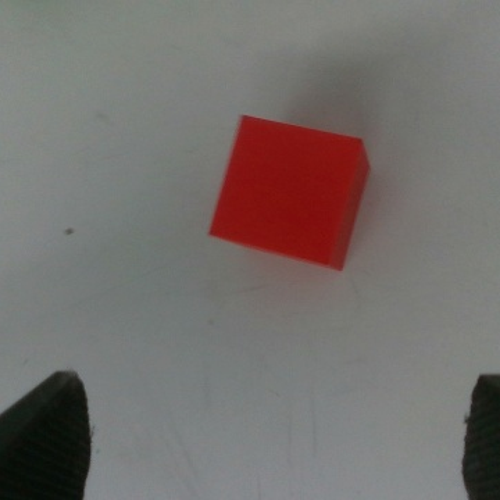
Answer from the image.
Operator: Robot, how far are your fingertips from the red cube at 296,165?
Robot: 12.7 cm
